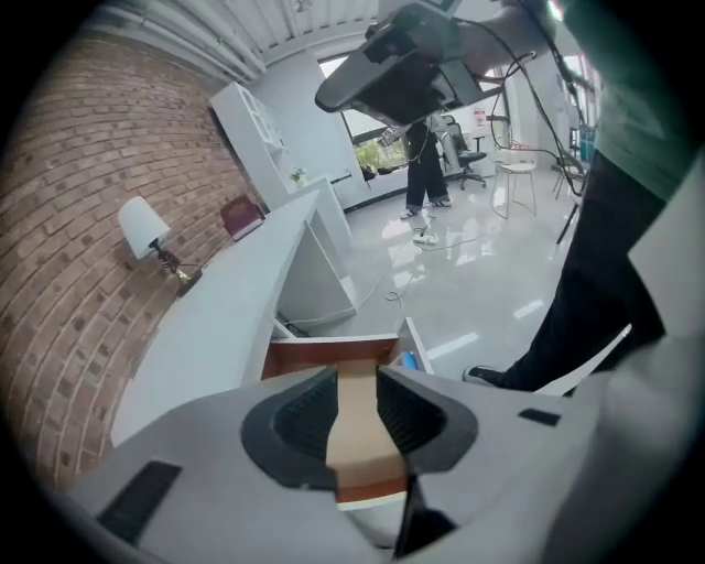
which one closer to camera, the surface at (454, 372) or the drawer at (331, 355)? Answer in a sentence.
The closer one is the drawer at (331, 355).
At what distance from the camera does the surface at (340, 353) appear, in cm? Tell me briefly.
Somewhere near 34.7 centimeters.
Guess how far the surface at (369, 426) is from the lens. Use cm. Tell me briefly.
Maybe 27.4 centimeters.
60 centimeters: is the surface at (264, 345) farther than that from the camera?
no
